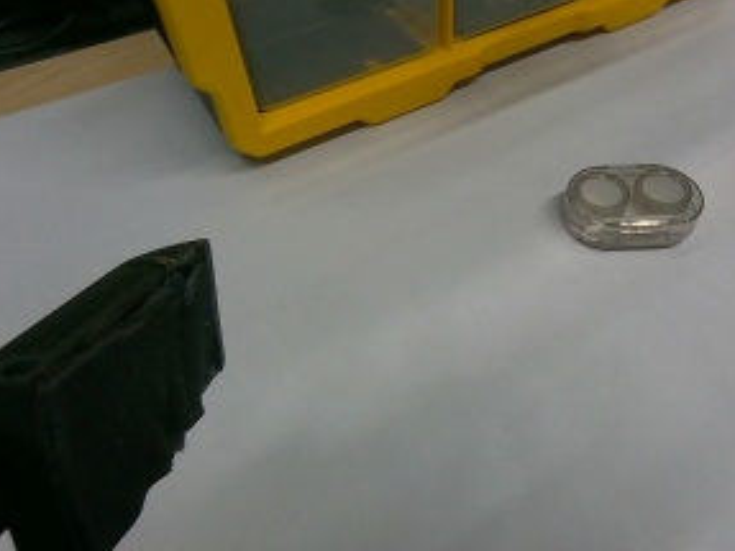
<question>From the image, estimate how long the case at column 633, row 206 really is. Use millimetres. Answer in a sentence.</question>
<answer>I'd put the case at column 633, row 206 at 65 millimetres.</answer>
